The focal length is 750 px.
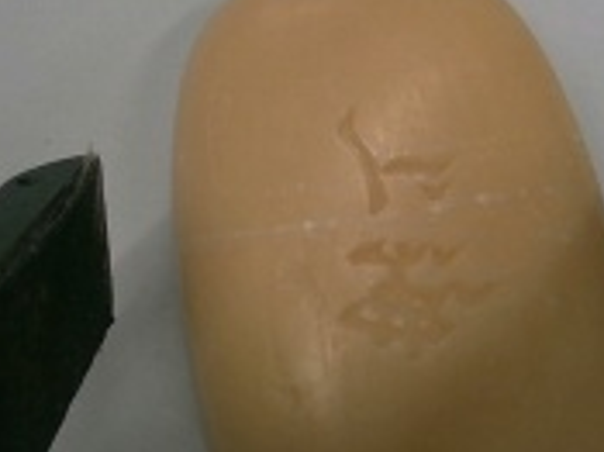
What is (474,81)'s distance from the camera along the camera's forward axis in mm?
97

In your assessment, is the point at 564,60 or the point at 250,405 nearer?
the point at 250,405

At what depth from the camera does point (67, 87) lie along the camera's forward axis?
0.124 metres

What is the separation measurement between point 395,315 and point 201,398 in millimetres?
27

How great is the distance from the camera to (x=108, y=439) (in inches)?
4.38

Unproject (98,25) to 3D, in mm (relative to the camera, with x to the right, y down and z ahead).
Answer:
(-35, -35, 126)

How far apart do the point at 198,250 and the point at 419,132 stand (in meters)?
0.032

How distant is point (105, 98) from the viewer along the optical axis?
123mm

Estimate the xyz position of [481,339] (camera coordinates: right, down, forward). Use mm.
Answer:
(21, 13, 89)

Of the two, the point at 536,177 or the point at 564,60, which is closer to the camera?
the point at 536,177

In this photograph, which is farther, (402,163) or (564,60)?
(564,60)

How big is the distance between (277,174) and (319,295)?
0.016m

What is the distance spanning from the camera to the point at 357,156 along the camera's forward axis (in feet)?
0.307

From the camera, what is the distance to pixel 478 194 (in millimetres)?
92

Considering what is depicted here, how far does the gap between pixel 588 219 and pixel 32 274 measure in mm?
67

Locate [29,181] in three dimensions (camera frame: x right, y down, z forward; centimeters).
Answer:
(-3.1, -0.5, 8.6)

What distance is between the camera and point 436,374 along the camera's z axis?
0.088 metres

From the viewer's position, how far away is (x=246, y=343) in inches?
3.61

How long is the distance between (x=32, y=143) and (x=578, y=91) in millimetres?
91

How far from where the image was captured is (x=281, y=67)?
0.100 metres
